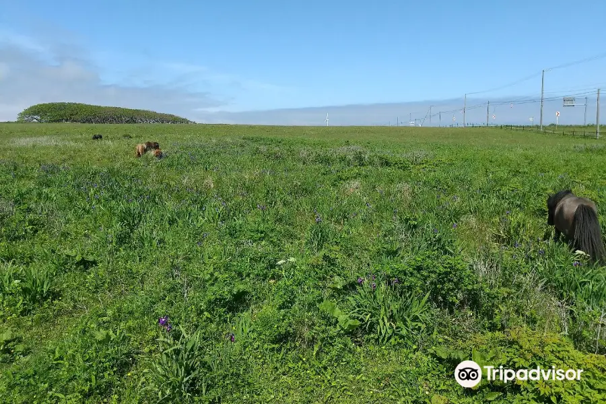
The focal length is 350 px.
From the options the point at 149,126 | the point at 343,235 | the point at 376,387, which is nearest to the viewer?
the point at 376,387

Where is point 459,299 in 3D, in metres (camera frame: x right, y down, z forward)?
(2.05, 1.27, 4.57)

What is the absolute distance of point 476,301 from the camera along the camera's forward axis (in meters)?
4.66

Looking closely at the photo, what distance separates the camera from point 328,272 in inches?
214

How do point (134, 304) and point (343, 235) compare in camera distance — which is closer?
point (134, 304)

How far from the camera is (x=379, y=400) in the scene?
3.39m

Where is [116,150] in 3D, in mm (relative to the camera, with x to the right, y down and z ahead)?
(-10919, -3010, 20375)

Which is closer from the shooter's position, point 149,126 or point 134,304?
point 134,304

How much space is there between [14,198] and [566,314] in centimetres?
1179

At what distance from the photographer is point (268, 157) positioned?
18641 millimetres

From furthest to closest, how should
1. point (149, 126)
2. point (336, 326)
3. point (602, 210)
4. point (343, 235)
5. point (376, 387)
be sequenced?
point (149, 126) → point (602, 210) → point (343, 235) → point (336, 326) → point (376, 387)

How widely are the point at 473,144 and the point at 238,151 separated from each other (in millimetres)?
24355

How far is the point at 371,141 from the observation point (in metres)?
34.2

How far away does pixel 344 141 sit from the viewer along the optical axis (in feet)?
108

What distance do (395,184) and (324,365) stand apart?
28.8 ft

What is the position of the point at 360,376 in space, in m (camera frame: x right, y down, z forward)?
(0.60, 1.82, 3.64)

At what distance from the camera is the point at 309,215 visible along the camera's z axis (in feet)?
28.0

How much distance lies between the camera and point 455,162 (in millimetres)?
16625

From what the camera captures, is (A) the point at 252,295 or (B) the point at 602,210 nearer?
(A) the point at 252,295

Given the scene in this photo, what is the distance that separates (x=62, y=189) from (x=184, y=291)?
7.32m

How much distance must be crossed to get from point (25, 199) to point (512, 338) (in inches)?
439

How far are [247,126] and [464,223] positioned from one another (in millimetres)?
61273

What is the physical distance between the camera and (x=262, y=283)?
534 cm
